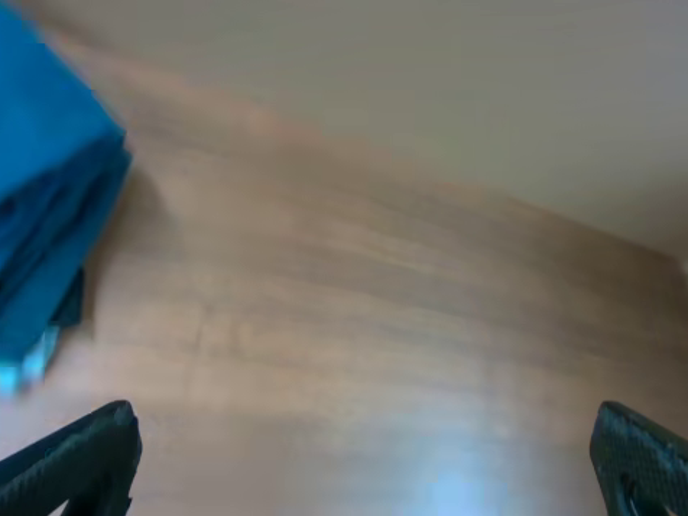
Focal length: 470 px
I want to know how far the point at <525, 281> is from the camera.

71.5 cm

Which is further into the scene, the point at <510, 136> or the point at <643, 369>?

The point at <643, 369>

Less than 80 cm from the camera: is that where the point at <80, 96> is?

Yep

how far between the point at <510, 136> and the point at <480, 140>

4.2 cm

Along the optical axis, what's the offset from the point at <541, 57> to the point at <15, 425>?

-12.9 cm

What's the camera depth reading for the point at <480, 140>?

65.3 cm

